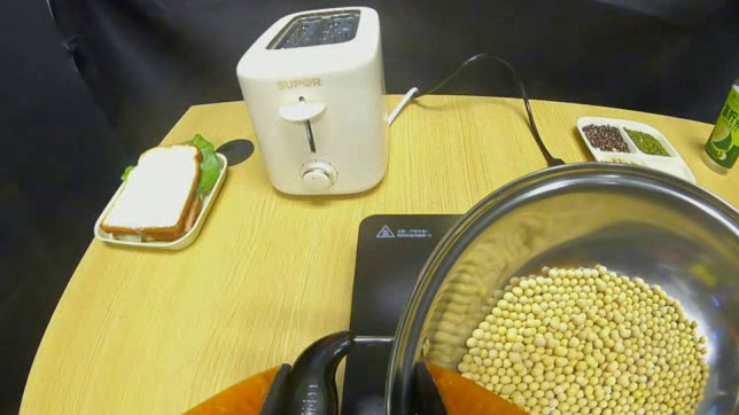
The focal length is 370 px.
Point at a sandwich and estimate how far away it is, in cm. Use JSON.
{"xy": [170, 181], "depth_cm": 32.5}
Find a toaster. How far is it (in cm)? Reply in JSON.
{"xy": [308, 69], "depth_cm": 24.8}
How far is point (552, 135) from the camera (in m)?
0.422
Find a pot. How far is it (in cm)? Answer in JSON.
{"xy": [620, 218], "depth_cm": 19.2}
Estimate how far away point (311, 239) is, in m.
0.323
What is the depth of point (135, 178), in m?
0.328
